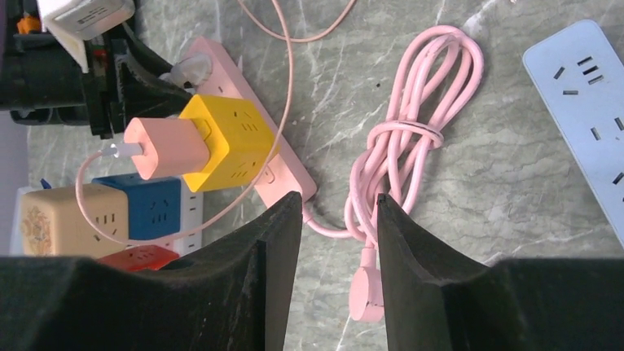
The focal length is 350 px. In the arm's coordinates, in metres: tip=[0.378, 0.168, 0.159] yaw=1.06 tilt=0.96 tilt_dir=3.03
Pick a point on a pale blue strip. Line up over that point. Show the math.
Pale blue strip: pixel (611, 133)
Where the gripper would land: (437, 175)
Offset right in the image: about 0.110 m
Offset up in the image: about 0.029 m
Image right, in the arm's axes = (cos(yaw), sin(yaw)) = (cos(1.06), sin(1.06)) = (0.489, 0.872)
Image up, in the arm's axes = (-sin(yaw), cos(yaw)) = (-0.872, 0.489)
Move = offset right * image right + offset up * image up = 0.110 * (0.489, 0.872) + 0.029 * (-0.872, 0.489) = (0.029, 0.110) m
Goal = tip + move = (0.378, 0.168) + (0.029, 0.110) = (0.407, 0.278) m
Length of the move = sqrt(0.029^2 + 0.110^2) = 0.114 m
Already lined up (within 0.02 m)? 0.114 >= 0.02, so no
